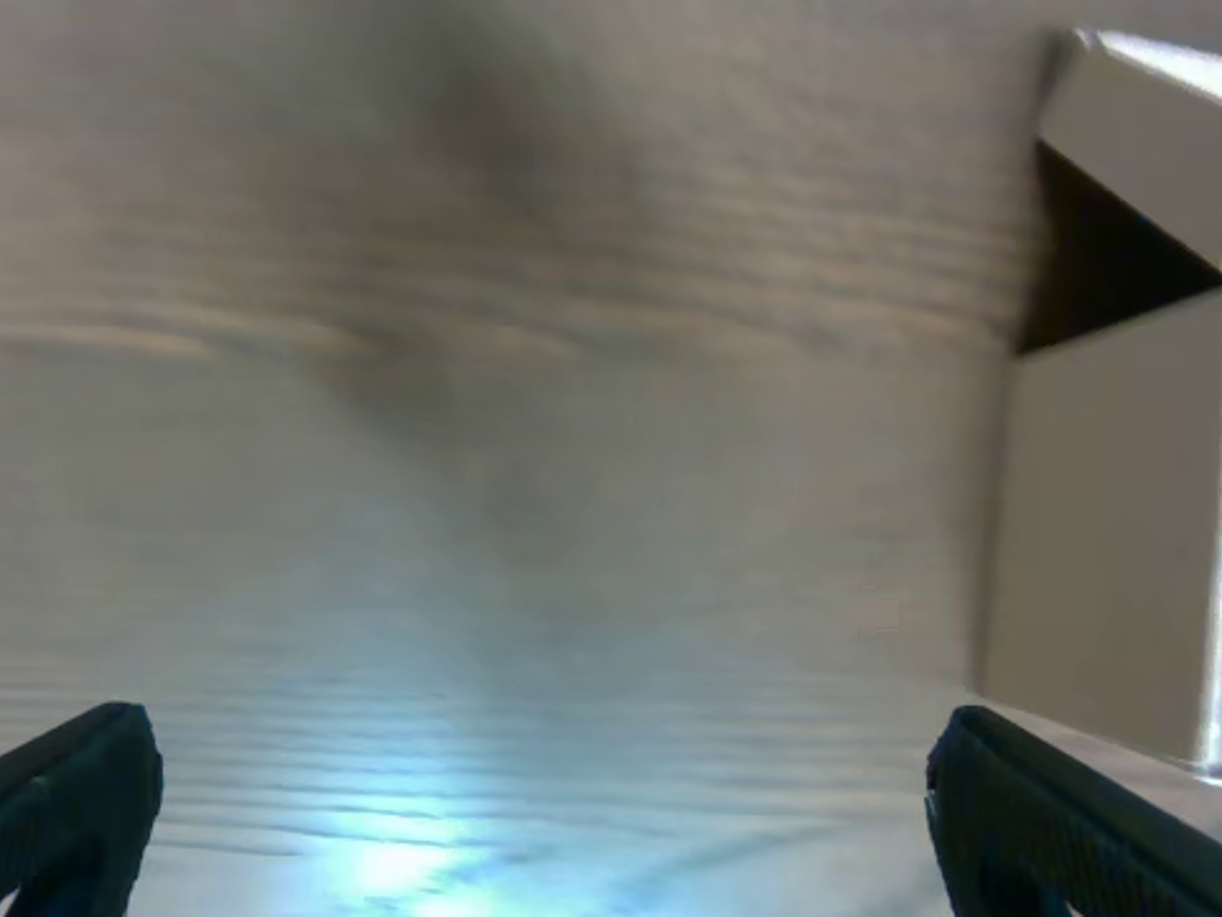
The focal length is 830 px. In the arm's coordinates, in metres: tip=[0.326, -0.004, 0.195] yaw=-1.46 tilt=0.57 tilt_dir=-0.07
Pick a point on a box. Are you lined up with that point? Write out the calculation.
Box: at (1164, 622)
Going straight down, the gripper lands at: (463, 614)
Error right in the image: about 0.196 m
Error up in the image: about 0.003 m
Image right, in the arm's axes = (cos(yaw), sin(yaw)) = (cos(-1.46), sin(-1.46)) = (0.111, -0.994)
Image up, in the arm's axes = (-sin(yaw), cos(yaw)) = (0.994, 0.111)
Move = error right * image right + error up * image up = 0.196 * (0.111, -0.994) + 0.003 * (0.994, 0.111) = (0.025, -0.194) m
Goal = tip + move = (0.326, -0.004) + (0.025, -0.194) = (0.351, -0.198) m
Length of the move = sqrt(0.025^2 + (-0.194)^2) = 0.196 m
Lined up (within 0.02 m)? 0.196 >= 0.02, so no
